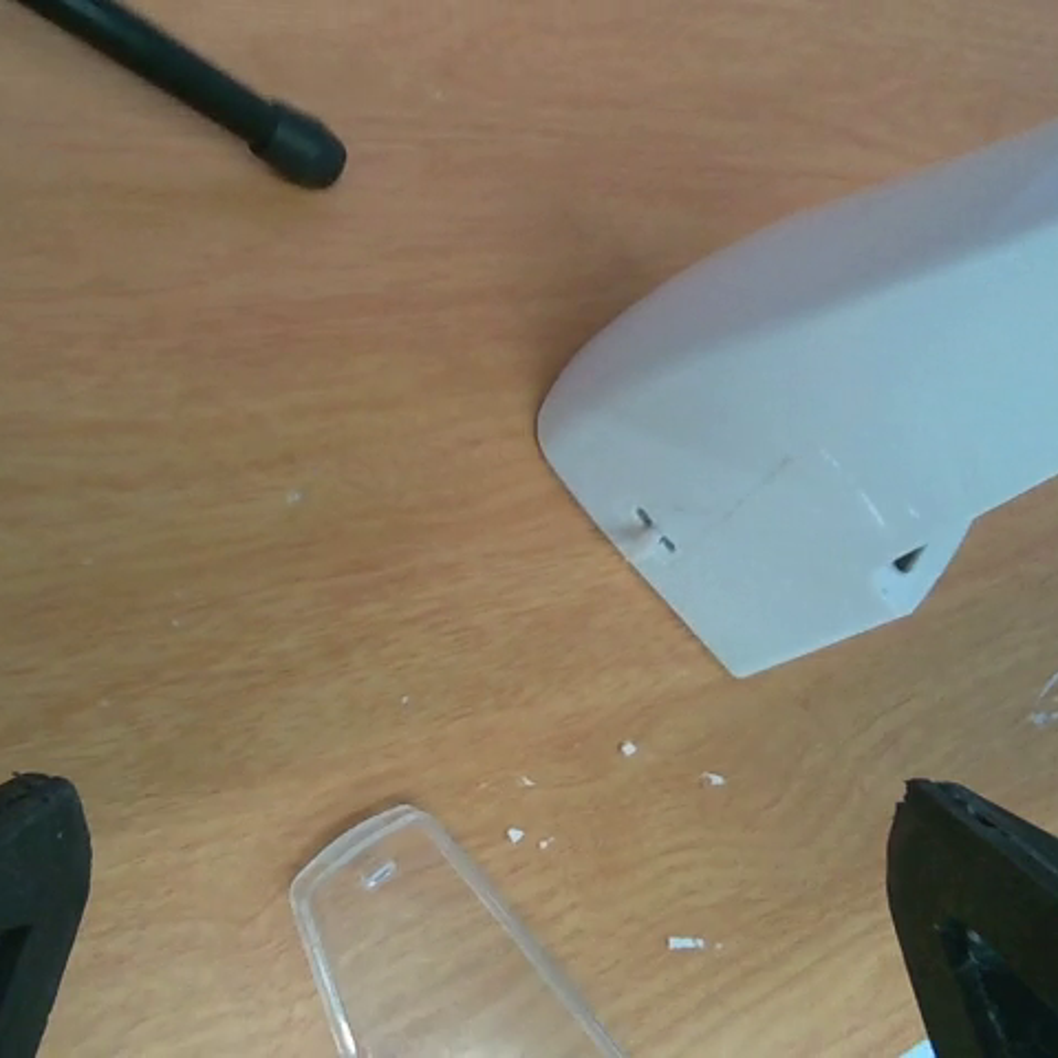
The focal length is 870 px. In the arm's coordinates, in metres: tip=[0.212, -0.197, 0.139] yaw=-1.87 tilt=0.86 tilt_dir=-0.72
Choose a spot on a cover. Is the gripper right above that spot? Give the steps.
Cover: at (490, 926)
Where the gripper would land: (260, 810)
Error right in the picture ≈ 0.061 m
Error up in the picture ≈ -0.028 m
Picture right, in the arm's axes = (cos(yaw), sin(yaw)) = (cos(-1.87), sin(-1.87)) = (-0.295, -0.956)
Picture up, in the arm's axes = (-sin(yaw), cos(yaw)) = (0.956, -0.295)
Move = error right * picture right + error up * picture up = 0.061 * (-0.295, -0.956) + (-0.028) * (0.956, -0.295) = (-0.045, -0.050) m
New position = tip + move = (0.212, -0.197) + (-0.045, -0.050) = (0.167, -0.247) m
Length of the move = sqrt((-0.045)^2 + (-0.050)^2) = 0.067 m
Lined up (within 0.02 m)? 0.067 >= 0.02, so no
